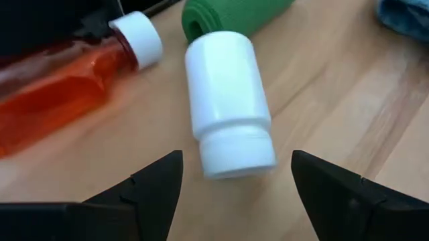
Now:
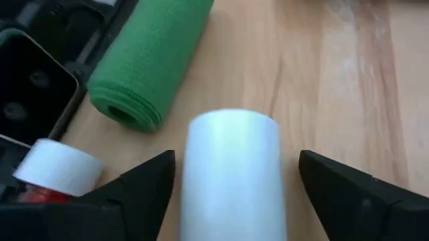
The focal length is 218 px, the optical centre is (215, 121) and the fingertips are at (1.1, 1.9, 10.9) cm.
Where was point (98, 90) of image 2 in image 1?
[194, 3]
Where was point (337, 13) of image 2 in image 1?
[393, 61]
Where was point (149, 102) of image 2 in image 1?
[224, 28]
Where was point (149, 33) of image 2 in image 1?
out of view
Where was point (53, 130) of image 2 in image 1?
[147, 10]
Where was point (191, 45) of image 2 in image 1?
[266, 16]
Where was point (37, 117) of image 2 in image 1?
out of view
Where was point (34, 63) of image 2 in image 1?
out of view
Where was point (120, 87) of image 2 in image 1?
[211, 8]
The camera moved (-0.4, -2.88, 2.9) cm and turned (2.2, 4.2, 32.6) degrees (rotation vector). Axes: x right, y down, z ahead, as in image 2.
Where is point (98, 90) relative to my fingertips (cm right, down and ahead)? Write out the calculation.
Match in image 1: (194, 3)
Lens distortion: small
Corrected for the turn = (194, 3) rotated by (-2.2, -4.2, -32.6) degrees = (121, 45)
Parallax in y = 45 - 90 = -45 px
Pixels from centre = 45 - 121 = -76 px
Depth = (focal length × move down - pixels from centre × move ahead) / parallax = (218 × (-2.88) - (-76) × 2.9) / (-45) = (-627.84 - (-220.4)) / (-45) = -407.44 / (-45) = 9.1 cm
Right of the camera = (x - centre x) × depth / focal length = (98 - 215) × 9.1 / 218 = -4.9 cm
Down from the camera = (y - centre y) × depth / focal length = (90 - 121) × 9.1 / 218 = -1.3 cm
From the fingertips = (right, down, depth) - fingertips = (-4.9, -1.3, 9.1) - (1.1, 1.9, 10.9) = (-6.0, -3.2, -1.8) cm
Between the fingers? no
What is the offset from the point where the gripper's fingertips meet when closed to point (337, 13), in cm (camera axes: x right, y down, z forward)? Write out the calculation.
Match in image 1: (393, 61)
Lens distortion: small
Corrected for the turn = (393, 61) rotated by (-2.2, -4.2, -32.6) degrees = (313, -4)
Parallax in x = 313 - 337 = -24 px
Pixels from centre = 313 - 215 = 98 px
Depth = (focal length × move right - pixels from centre × move ahead) / parallax = (218 × (-0.4) - 98 × 2.9) / (-24) = (-87.2 - 284.2) / (-24) = -371.4 / (-24) = 15.5 cm
Right of the camera ≈ 8.8 cm
Down from the camera ≈ -7.9 cm
From the fingertips = (right, down, depth) - fingertips = (8.8, -7.9, 15.5) - (1.1, 1.9, 10.9) = (7.7, -9.8, 4.6) cm
Between the fingers? no
